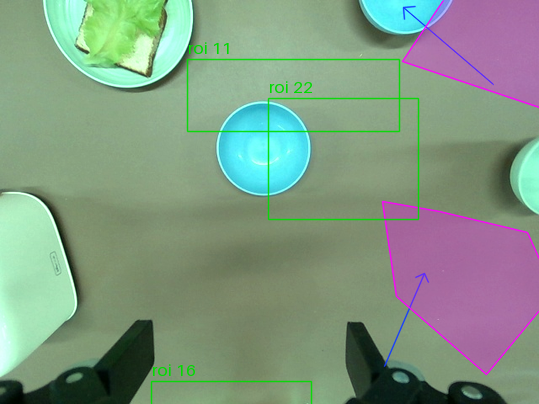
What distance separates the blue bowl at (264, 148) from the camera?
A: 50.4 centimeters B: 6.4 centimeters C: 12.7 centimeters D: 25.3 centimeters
A
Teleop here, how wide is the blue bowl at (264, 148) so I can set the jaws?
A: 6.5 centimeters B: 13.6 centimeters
B
